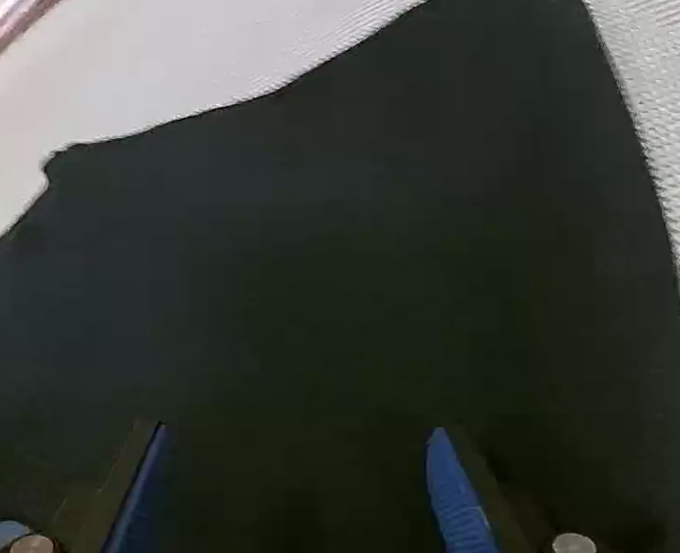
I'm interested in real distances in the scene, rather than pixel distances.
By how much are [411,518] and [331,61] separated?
0.174 meters

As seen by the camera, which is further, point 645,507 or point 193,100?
point 193,100

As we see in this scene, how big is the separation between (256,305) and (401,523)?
0.283ft

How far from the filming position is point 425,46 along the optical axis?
202mm

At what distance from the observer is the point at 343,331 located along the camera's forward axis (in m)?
0.173

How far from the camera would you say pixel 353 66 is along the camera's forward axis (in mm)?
220

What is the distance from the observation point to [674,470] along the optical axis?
114mm

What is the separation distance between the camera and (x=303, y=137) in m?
0.215

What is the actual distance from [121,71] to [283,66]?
0.149 metres

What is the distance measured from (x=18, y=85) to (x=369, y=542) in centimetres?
49.3

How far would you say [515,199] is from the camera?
16.1 cm

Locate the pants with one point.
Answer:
(350, 253)

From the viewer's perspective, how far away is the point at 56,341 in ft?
0.794

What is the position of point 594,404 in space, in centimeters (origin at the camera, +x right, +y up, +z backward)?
(6.0, -3.0, -12.9)

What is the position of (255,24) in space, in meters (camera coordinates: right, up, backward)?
(-0.042, 0.130, -0.285)

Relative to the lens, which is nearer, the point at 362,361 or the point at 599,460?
the point at 599,460

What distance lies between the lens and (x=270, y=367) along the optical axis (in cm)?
18.2

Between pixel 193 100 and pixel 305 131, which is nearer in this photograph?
pixel 305 131
